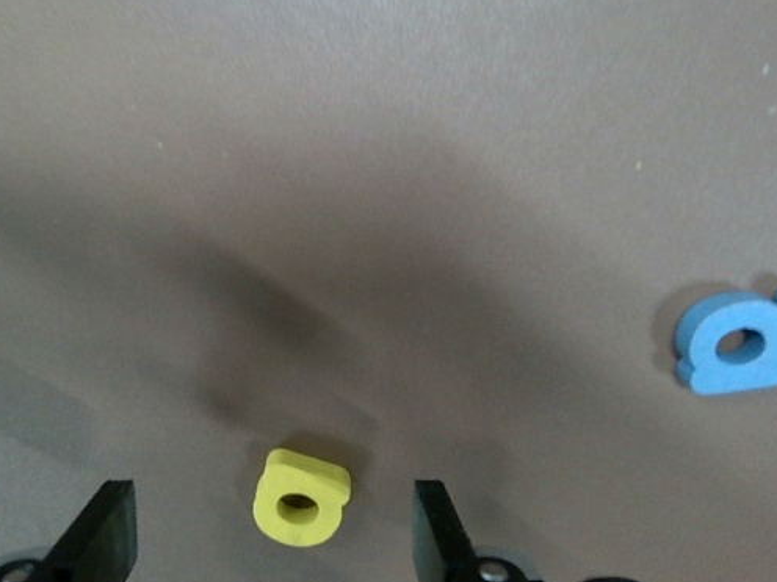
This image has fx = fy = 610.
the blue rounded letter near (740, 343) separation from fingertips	12.5 centimeters.
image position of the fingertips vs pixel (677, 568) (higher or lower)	Higher.
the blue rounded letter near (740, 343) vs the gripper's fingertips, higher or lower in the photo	Higher.
